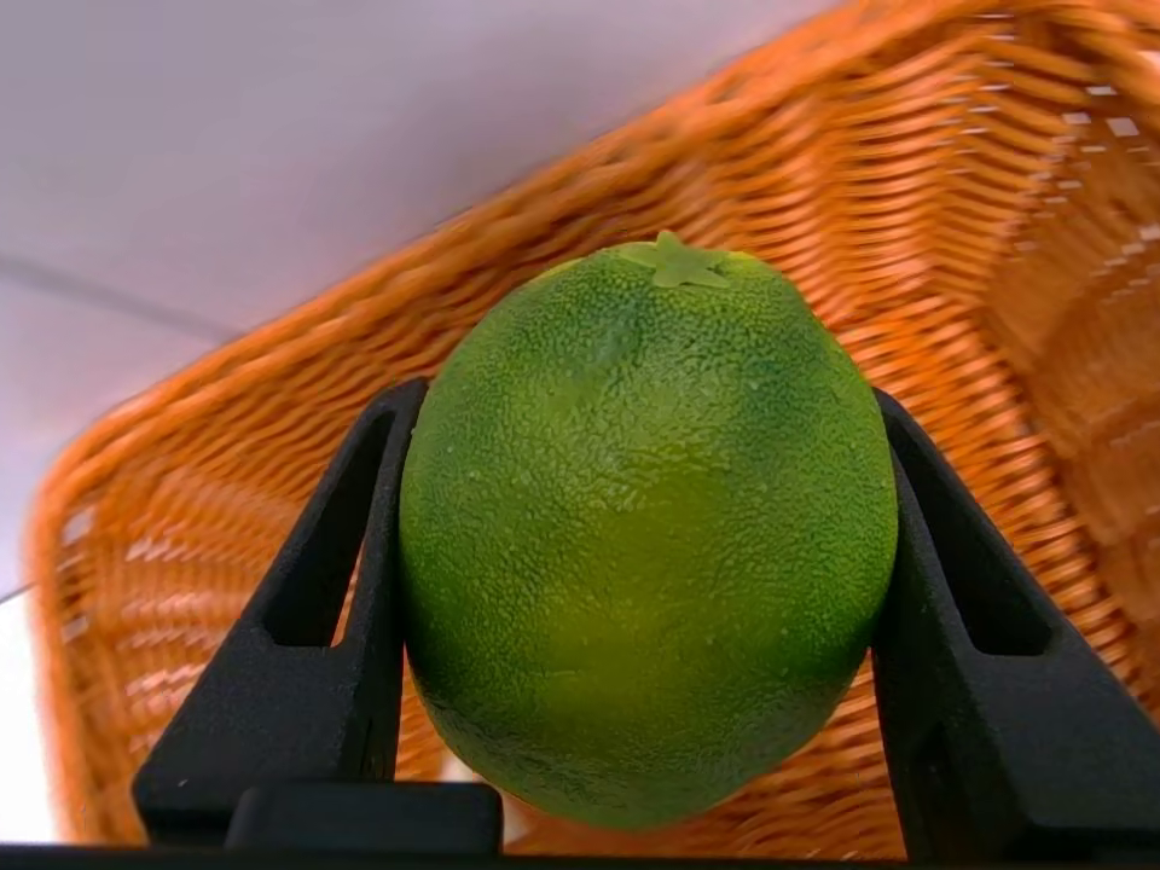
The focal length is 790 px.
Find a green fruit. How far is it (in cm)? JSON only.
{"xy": [649, 511], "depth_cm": 8.1}
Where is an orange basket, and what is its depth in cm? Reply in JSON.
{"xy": [1014, 179], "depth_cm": 16.8}
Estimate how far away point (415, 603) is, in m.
0.10
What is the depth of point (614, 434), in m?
0.08
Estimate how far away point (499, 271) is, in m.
0.18
